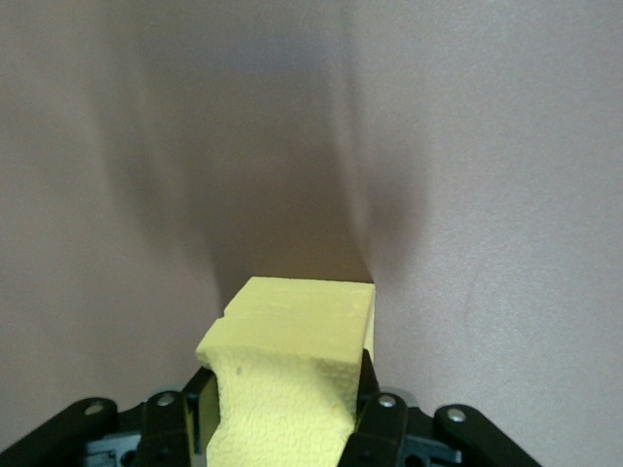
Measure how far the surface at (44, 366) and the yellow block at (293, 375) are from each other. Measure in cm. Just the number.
19
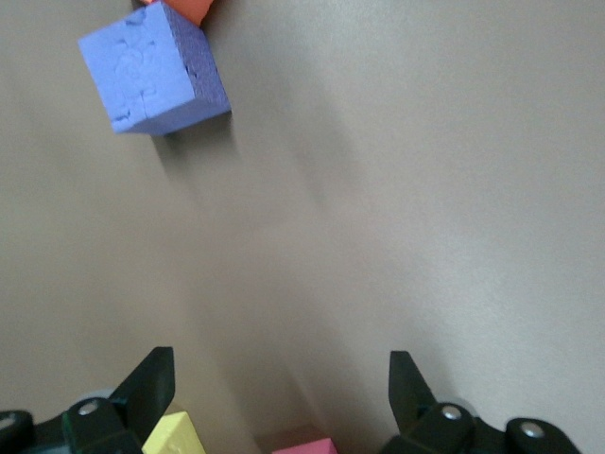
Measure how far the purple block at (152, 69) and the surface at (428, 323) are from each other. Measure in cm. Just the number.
27
